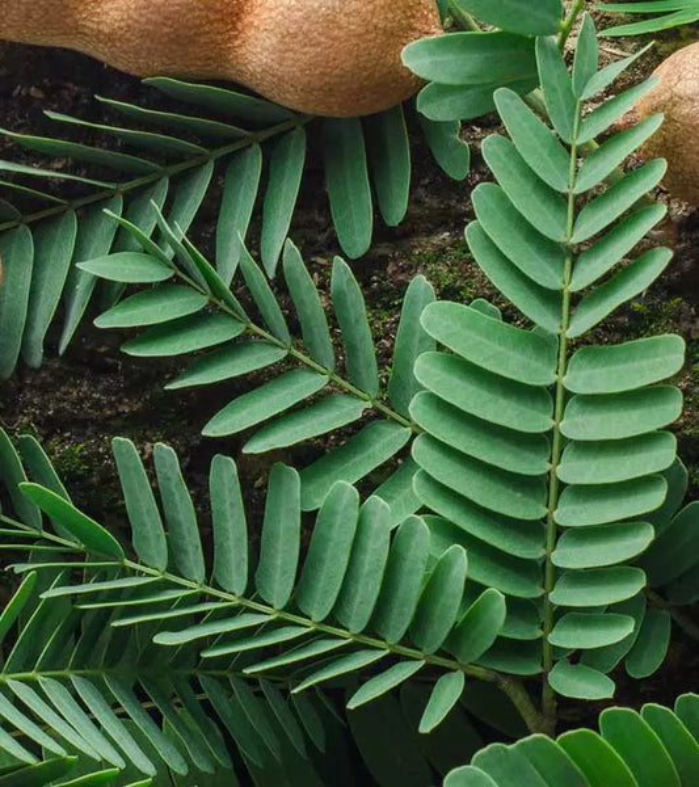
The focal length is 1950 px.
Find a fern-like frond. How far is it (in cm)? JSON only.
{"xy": [552, 395], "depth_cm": 28.2}
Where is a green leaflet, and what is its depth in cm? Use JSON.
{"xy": [47, 281], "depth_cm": 31.1}
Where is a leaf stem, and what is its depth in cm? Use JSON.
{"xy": [558, 437], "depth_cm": 27.6}
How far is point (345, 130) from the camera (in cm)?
31.0
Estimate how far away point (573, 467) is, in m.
0.273
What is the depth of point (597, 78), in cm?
28.3
